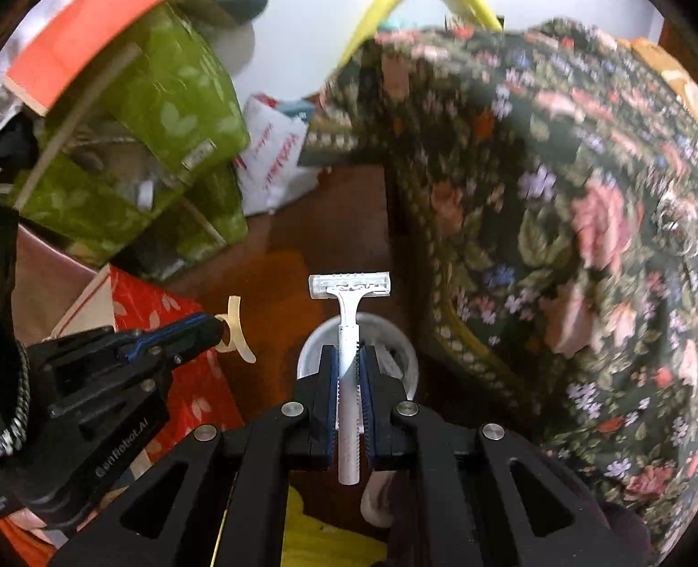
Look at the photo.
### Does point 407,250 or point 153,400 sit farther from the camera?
That's point 407,250.

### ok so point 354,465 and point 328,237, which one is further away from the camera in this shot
Point 328,237 is the more distant one.

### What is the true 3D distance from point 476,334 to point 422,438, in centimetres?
I get 18.8cm.

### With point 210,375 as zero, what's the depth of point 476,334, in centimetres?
Something like -33.8cm.

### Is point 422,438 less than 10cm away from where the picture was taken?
Yes

